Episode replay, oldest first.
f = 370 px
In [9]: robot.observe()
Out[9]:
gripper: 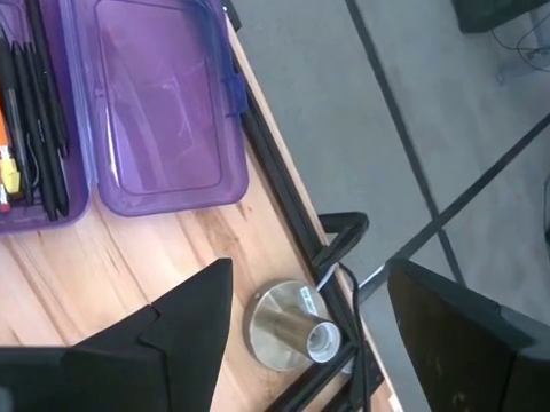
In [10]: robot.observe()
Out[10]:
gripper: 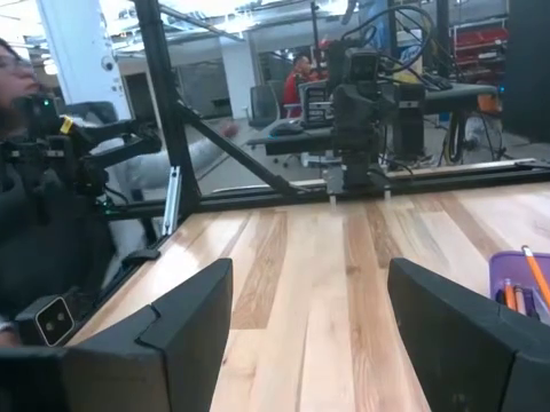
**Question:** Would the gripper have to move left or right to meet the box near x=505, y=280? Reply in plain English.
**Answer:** Right, I think.

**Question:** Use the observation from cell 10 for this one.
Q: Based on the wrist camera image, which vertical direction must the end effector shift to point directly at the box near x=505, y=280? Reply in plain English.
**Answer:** Down, in its own frame.

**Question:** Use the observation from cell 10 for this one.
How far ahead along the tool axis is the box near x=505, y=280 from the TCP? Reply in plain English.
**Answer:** I'd say 24.4 centimeters.

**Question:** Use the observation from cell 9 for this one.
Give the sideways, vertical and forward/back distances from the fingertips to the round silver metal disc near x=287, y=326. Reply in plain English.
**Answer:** To get to the round silver metal disc near x=287, y=326: 0.2 centimeters left, 18.9 centimeters down and 21.5 centimeters forward.

